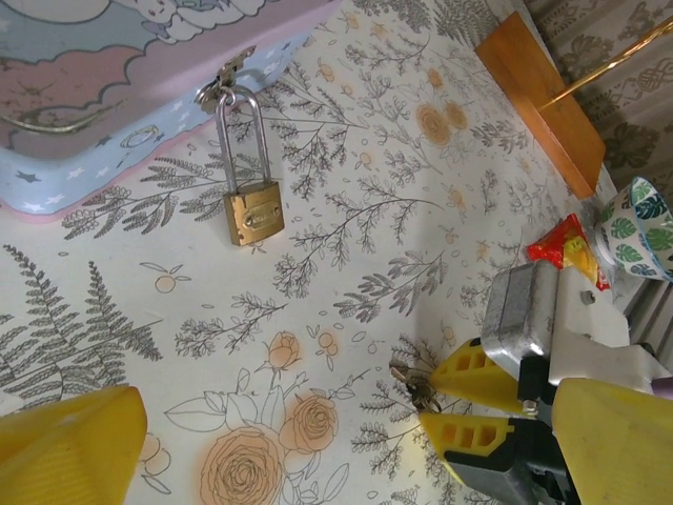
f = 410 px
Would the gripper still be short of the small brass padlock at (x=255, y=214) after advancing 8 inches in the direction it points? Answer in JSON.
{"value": false}
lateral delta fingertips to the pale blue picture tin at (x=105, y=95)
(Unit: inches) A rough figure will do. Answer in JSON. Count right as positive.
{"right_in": -3}
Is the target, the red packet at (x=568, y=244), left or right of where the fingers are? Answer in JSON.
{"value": "right"}
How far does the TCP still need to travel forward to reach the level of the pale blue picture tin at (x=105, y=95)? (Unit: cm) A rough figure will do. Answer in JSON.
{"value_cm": 6}
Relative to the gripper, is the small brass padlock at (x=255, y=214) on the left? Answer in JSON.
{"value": true}
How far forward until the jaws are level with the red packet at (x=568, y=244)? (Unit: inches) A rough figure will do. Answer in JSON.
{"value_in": 11}
